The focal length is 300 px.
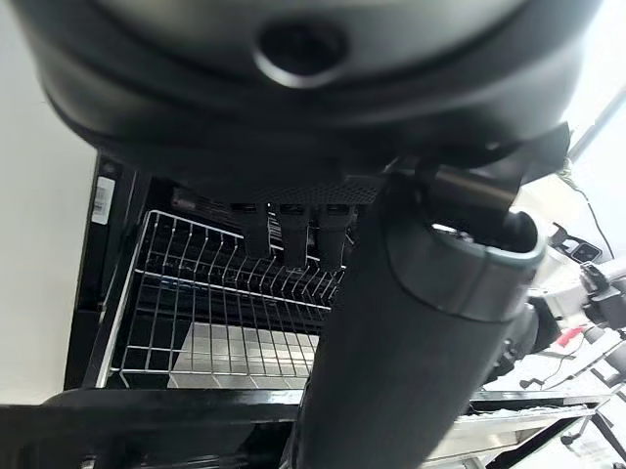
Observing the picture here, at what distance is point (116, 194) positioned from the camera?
0.352 m

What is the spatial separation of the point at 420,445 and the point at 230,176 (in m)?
0.083

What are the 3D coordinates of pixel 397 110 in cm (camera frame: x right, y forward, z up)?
(1.3, 5.3, 2.5)

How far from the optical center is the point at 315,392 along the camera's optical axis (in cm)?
7.9

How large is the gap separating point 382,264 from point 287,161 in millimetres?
30

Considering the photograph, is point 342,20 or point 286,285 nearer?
point 342,20

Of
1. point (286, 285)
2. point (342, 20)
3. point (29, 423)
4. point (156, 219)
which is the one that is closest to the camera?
point (342, 20)

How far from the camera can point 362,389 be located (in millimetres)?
70

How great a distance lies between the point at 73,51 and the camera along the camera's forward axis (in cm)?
4.4

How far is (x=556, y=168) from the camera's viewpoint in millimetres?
62

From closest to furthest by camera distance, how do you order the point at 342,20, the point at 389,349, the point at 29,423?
1. the point at 342,20
2. the point at 389,349
3. the point at 29,423

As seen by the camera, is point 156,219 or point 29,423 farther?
point 156,219

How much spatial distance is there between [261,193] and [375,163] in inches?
1.31

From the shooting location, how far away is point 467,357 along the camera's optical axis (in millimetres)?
65

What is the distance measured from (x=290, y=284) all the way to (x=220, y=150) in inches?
20.96

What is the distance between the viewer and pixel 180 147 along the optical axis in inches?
2.42

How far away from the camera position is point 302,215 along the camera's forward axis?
0.130 metres

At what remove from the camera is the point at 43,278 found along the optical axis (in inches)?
14.95

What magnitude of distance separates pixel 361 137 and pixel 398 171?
1.2cm

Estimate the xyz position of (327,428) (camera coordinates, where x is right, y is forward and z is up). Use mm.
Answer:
(0, 80, -49)

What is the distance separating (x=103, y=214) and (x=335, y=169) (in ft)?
1.324

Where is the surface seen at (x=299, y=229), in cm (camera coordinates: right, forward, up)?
(-1.3, 14.4, 0.9)

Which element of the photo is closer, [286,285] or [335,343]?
[335,343]
